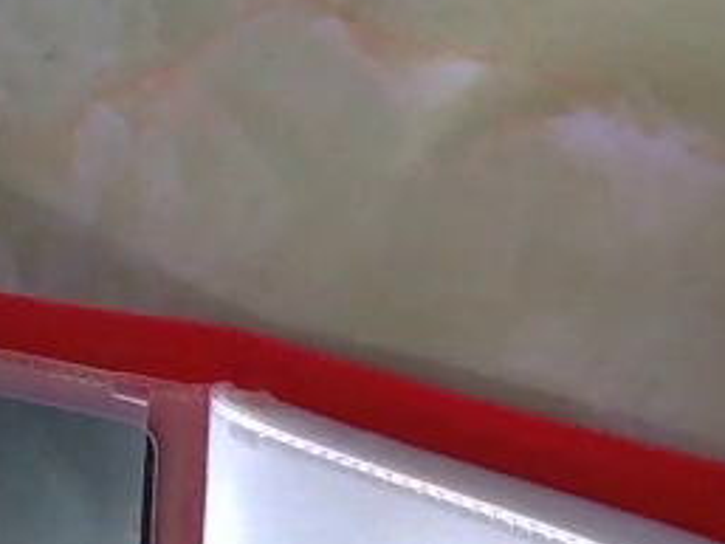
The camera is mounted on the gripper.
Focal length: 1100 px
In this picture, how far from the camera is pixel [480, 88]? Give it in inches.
It's 4 inches away.
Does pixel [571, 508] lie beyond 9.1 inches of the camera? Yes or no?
No
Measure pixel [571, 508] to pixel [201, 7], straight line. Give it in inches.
My estimate is 3 inches.
